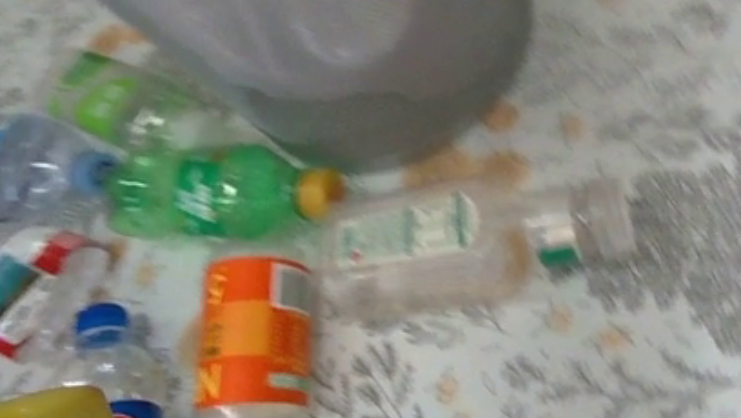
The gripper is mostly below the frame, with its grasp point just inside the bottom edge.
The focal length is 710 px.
Is the green bottle near (x=233, y=191) rightward of where the gripper currently is? Yes or no? -> No.
How far must the jaws travel forward to reach the level of the green bottle near (x=233, y=191) in cm? A rough figure will do. -> 30 centimetres.
how much further does the gripper need to advance to be level with the small translucent white plastic bottle near (x=451, y=246)
Use cm. A rough figure will do. -> Estimated 23 centimetres.
